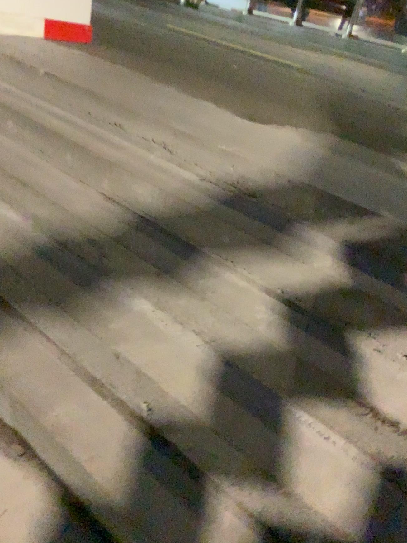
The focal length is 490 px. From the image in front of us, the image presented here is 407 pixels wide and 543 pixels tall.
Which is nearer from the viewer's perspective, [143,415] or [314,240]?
[143,415]

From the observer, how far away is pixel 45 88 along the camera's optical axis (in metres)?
2.86

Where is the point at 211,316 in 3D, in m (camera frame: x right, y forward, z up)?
(0.03, 1.70, -0.16)

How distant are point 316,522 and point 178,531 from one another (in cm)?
36

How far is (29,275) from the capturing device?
6.54ft

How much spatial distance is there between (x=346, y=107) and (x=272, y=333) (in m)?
3.63

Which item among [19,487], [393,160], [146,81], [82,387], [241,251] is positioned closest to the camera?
[19,487]

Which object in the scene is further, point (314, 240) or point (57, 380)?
point (314, 240)

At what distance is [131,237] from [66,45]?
2.74 m

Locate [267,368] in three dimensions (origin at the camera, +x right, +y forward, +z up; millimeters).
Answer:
(212, 1636, -322)

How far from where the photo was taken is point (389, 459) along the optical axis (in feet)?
4.63

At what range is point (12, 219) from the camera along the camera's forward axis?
2258 millimetres

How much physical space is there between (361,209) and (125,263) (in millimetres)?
940

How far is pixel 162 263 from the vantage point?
1.87 metres

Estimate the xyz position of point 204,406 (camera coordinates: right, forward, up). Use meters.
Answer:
(0.00, 1.53, -0.42)

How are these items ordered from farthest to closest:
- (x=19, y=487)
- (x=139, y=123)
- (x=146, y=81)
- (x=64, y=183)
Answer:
1. (x=146, y=81)
2. (x=139, y=123)
3. (x=64, y=183)
4. (x=19, y=487)

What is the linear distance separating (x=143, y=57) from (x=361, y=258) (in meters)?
3.52

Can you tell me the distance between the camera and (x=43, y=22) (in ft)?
12.7

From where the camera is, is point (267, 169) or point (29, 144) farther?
point (29, 144)

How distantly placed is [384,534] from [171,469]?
0.60 meters

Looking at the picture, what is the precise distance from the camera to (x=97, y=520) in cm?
143

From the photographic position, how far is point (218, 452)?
1.43 m

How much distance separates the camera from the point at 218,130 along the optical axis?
251 cm
